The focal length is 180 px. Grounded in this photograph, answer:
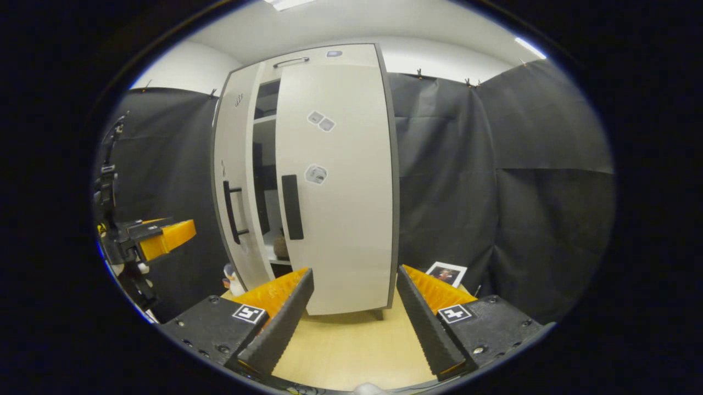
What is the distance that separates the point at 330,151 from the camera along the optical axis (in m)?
0.350

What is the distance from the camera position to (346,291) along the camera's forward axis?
16.31 inches

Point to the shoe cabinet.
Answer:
(236, 109)

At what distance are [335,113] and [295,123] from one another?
0.090 metres

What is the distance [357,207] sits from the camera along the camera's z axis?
383 millimetres

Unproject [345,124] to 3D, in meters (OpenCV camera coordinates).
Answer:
(-0.016, -0.189, 0.346)

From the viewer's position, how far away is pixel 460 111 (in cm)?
82.8

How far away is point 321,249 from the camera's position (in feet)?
1.254

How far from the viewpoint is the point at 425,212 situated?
0.978m

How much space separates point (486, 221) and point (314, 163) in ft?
3.648

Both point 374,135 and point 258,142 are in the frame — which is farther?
point 258,142

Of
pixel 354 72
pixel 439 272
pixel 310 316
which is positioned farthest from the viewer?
pixel 439 272

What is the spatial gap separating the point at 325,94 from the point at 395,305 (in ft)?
2.711

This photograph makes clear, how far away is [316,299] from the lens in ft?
1.323

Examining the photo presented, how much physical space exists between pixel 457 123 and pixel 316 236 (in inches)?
42.79

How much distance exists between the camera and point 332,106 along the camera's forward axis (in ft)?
1.095

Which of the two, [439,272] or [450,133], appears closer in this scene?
[439,272]

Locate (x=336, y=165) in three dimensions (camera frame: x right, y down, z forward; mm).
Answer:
(-33, -86, 358)
